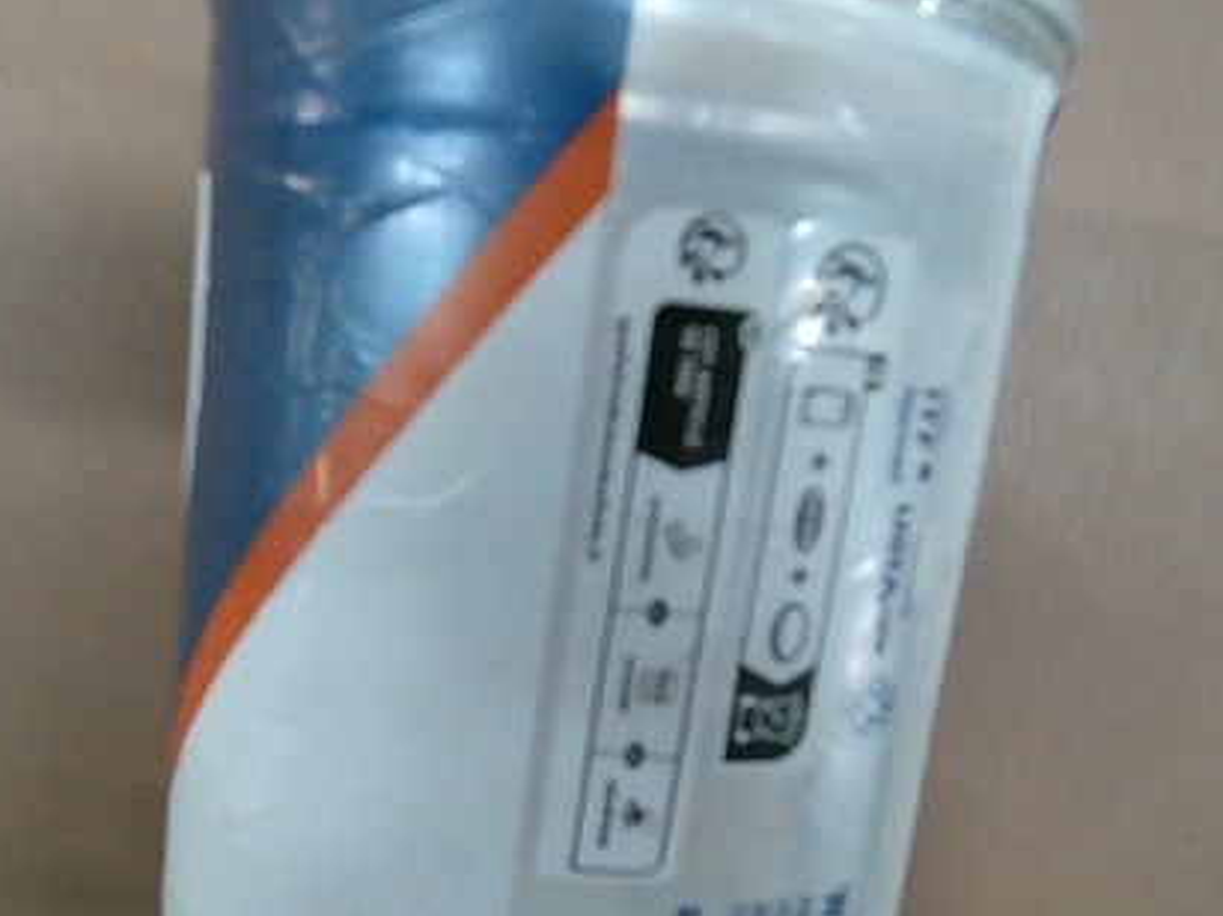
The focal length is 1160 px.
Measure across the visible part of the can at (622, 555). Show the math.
Real span ≈ 6.7 cm
Opposite edges: (188, 534), (958, 572)
Apparent span = sqrt((958 - 188)^2 + (572 - 534)^2) = 771 px
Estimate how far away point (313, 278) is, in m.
0.087
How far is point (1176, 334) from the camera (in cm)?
16.6
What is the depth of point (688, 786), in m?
0.091
